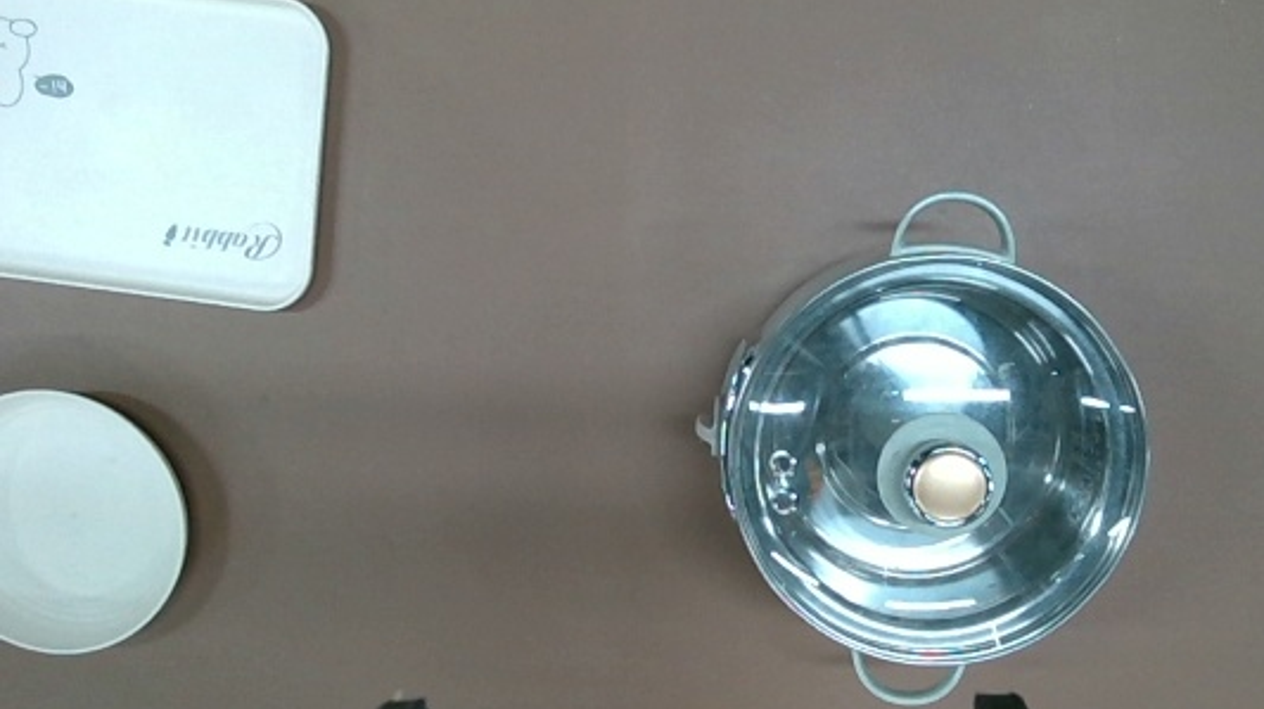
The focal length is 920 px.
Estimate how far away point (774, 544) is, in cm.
55.2
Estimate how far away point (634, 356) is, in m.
0.666
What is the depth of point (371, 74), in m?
0.649
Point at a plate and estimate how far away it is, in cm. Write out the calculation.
Position in the image: (91, 503)
Edge pixels: (93, 401), (93, 648)
Apparent size = 648 - 401 = 247 px
Real size ≈ 18.8 cm
Distance from the camera = focal length × real size / apparent size = 920 × 18.8 / 247 = 70.0 cm
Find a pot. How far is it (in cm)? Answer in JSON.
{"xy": [926, 435], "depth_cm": 49.7}
